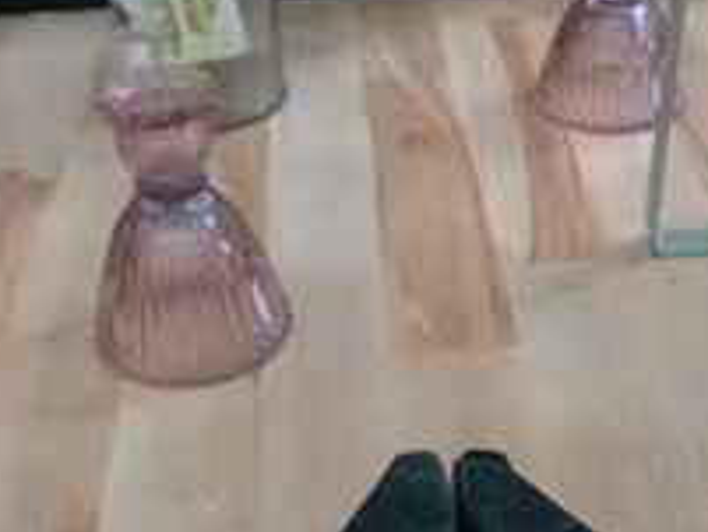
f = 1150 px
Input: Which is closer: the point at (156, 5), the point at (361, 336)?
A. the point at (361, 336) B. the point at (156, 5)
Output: A.
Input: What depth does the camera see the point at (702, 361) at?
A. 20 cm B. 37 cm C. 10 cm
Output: B.
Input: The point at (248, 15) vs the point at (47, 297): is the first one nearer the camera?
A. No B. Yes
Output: A.
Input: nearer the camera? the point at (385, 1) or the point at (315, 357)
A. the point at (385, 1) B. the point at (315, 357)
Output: B.
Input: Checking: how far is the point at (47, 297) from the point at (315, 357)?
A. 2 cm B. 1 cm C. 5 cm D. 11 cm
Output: D.
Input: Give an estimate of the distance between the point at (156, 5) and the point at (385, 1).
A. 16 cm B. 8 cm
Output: A.
